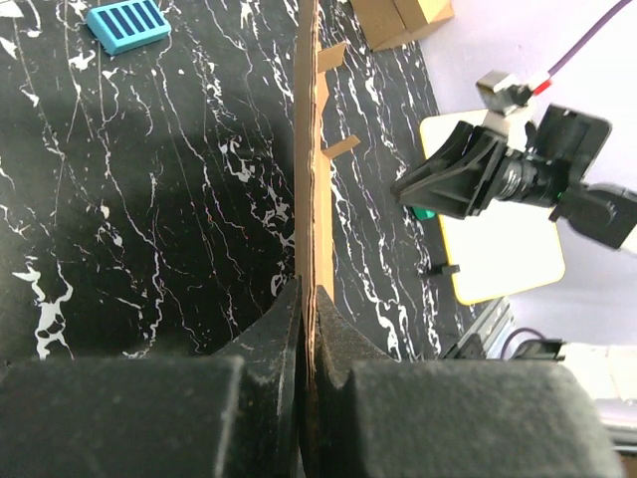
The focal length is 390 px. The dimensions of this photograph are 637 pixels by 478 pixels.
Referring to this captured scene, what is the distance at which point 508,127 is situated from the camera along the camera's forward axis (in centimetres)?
42.6

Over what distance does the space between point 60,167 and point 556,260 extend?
68.8 centimetres

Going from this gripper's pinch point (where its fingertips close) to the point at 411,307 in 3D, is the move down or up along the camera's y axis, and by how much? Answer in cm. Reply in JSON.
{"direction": "down", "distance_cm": 7.2}

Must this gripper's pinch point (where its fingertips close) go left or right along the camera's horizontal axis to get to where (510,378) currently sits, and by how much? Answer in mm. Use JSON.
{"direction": "right", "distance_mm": 19}

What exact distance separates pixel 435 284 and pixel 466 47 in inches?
18.53

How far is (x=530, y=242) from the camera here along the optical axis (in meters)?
0.628

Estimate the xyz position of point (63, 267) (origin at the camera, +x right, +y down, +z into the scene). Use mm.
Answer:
(-157, 16, 245)

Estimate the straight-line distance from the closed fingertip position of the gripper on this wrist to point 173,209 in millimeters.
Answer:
197

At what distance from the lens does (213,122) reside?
0.353 metres

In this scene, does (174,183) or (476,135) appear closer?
(174,183)

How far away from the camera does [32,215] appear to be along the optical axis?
9.37 inches

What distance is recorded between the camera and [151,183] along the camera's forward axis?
299mm

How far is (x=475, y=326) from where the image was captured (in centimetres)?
69.0

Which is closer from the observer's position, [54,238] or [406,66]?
[54,238]

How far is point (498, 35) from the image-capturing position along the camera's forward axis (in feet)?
2.312

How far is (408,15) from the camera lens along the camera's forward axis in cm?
54.5

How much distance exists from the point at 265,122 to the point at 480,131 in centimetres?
24.6

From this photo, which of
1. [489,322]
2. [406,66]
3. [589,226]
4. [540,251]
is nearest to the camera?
[589,226]

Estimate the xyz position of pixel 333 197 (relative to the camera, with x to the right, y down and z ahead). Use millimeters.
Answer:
(27, -52, 461)

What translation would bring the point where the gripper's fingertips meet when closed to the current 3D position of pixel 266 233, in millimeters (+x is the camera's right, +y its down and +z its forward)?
(-41, -27, 225)

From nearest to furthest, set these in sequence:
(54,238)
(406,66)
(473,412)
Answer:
1. (473,412)
2. (54,238)
3. (406,66)

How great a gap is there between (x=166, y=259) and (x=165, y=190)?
5.5cm

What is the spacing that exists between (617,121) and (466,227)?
31.5 centimetres

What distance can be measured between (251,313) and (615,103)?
0.684 m

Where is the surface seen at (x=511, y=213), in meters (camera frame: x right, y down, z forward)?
(0.322, -0.045, 0.625)

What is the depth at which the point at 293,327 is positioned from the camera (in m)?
0.097
